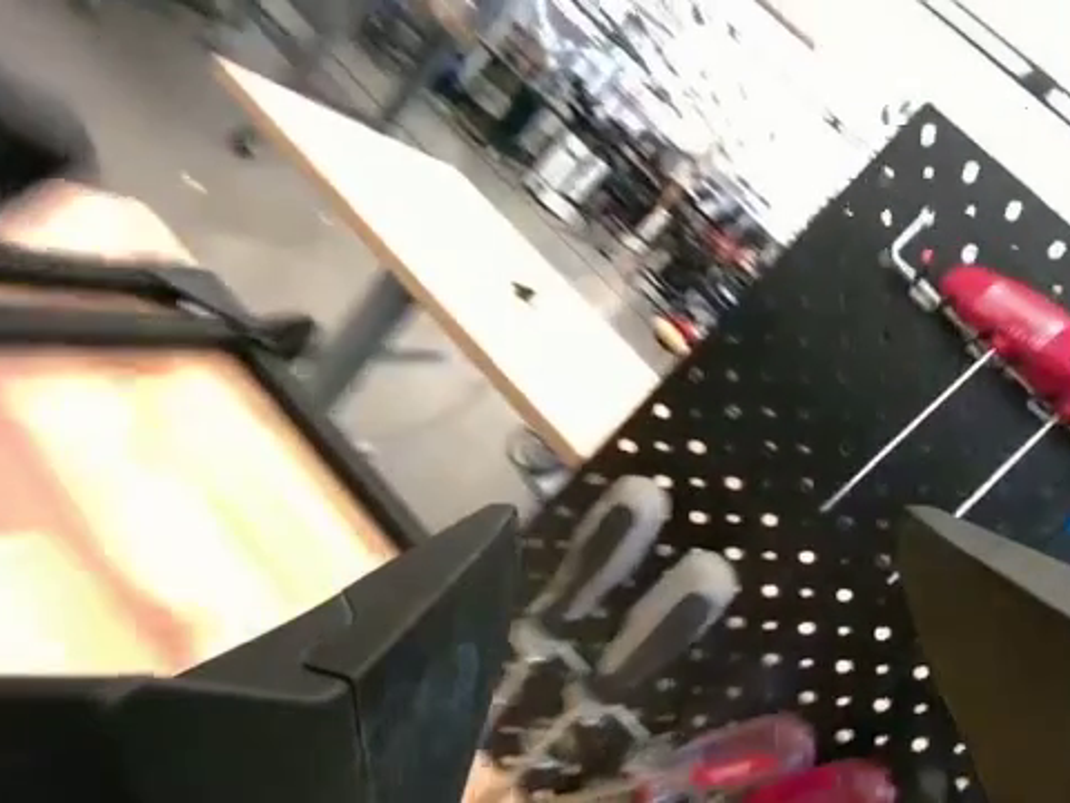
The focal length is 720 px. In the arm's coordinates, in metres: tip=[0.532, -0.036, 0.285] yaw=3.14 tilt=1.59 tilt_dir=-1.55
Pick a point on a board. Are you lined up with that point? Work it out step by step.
Board: pixel (993, 449)
Spot straight below the gripper: below the image
Error right in the image ~ 0.160 m
Error up in the image ~ 0.200 m
Image right, in the arm's axes = (cos(yaw), sin(yaw)) = (cos(3.14), sin(3.14)) = (-1.000, 0.002)
Image up, in the arm's axes = (-sin(yaw), cos(yaw)) = (-0.002, -1.000)
Move = error right * image right + error up * image up = 0.160 * (-1.000, 0.002) + 0.200 * (-0.002, -1.000) = (-0.160, -0.200) m
Goal = tip + move = (0.532, -0.036) + (-0.160, -0.200) = (0.372, -0.236) m
Distance to move = sqrt((-0.160)**2 + (-0.200)**2) = 0.256 m
Lined up (within 0.02 m)? 0.256 >= 0.02, so no
